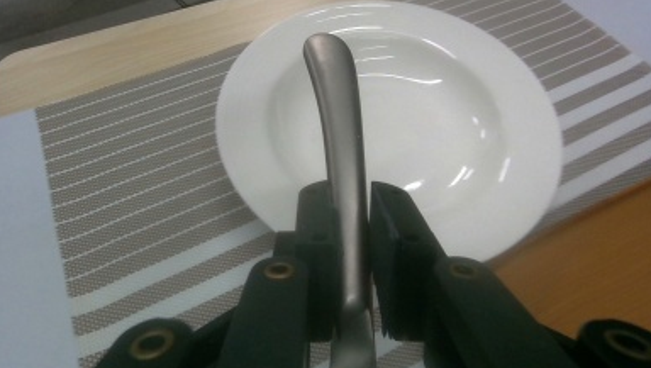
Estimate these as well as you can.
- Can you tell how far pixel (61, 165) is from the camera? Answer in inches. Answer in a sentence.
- Pixel (61, 165) is at a depth of 9.4 in.
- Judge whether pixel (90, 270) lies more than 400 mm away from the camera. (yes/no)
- no
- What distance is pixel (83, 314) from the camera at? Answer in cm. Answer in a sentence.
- The distance from the camera to pixel (83, 314) is 19.4 cm.
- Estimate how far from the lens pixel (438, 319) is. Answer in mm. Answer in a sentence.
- Looking through the camera, pixel (438, 319) is about 69 mm away.
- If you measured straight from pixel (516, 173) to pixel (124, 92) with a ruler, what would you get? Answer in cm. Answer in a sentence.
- The vector from pixel (516, 173) to pixel (124, 92) has a length of 27.3 cm.
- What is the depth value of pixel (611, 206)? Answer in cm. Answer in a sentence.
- From the lens, pixel (611, 206) is about 23.8 cm away.
